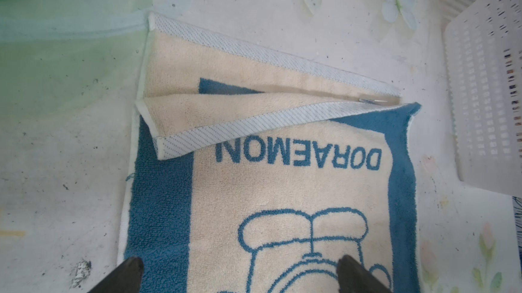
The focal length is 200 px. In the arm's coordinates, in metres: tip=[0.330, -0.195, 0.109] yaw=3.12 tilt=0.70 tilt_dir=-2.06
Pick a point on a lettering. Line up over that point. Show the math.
Lettering: at (235, 150)
Where the gripper would land: (200, 230)
Offset right in the picture ≈ 0.032 m
Offset up in the picture ≈ 0.069 m
Picture right, in the arm's axes = (cos(yaw), sin(yaw)) = (cos(3.12), sin(3.12)) = (-1.000, 0.022)
Picture up, in the arm's axes = (-sin(yaw), cos(yaw)) = (-0.022, -1.000)
Move = offset right · picture right + offset up · picture up = 0.032 · (-1.000, 0.022) + 0.069 · (-0.022, -1.000) = (-0.034, -0.068) m
New position = tip + move = (0.330, -0.195) + (-0.034, -0.068) = (0.296, -0.263) m
Length of the move = √((-0.034)² + (-0.068)²) = 0.076 m
Lined up to begin with (within 0.02 m)? 0.076 ≥ 0.02, so no
